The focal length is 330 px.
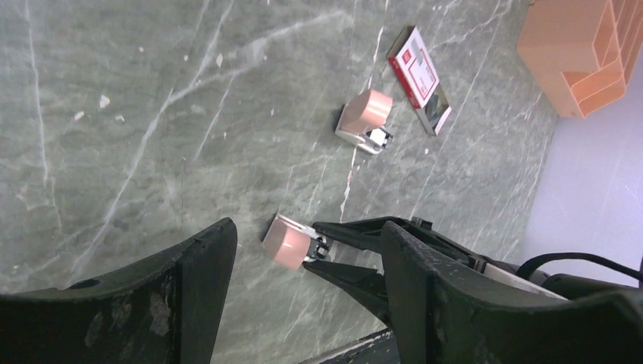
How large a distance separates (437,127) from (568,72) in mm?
324

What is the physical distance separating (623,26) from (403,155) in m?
0.58

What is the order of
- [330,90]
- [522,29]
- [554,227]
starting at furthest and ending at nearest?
[554,227]
[522,29]
[330,90]

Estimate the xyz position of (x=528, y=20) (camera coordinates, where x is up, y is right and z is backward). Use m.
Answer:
(0.230, 0.293, -0.455)

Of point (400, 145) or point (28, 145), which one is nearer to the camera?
point (28, 145)

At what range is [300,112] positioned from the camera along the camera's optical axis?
24.5 centimetres

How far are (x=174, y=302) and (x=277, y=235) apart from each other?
15.2cm

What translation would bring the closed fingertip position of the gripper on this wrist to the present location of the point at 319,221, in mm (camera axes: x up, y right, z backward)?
(-15, 5, -132)

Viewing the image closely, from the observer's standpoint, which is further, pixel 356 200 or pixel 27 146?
pixel 356 200

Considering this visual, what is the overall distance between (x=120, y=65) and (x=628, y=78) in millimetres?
841

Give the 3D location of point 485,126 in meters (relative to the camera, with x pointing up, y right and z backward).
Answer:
(0.081, 0.232, -0.457)

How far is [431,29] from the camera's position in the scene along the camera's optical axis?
0.32 meters

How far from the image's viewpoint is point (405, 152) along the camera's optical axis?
34.4 centimetres

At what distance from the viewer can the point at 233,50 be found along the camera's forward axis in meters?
0.20

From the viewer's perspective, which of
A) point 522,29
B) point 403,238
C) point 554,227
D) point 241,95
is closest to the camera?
point 403,238

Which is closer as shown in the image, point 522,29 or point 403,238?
point 403,238

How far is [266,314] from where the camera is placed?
0.27 meters

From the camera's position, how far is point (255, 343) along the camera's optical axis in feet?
0.89

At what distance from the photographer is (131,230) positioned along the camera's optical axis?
18.8 centimetres

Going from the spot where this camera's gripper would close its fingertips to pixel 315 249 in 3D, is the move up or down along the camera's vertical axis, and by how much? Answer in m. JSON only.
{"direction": "down", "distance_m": 0.037}

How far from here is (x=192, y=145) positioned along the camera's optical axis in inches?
7.83

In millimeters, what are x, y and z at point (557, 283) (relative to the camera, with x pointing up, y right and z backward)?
(-72, 172, -234)

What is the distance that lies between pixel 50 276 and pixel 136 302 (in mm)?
144

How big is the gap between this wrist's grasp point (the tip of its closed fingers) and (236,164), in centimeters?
9.3

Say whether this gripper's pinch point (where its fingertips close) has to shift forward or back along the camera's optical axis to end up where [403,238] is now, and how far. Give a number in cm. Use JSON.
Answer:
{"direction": "back", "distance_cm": 3.6}

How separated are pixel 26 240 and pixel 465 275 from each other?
19.5 centimetres

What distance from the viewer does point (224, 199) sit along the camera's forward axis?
0.727ft
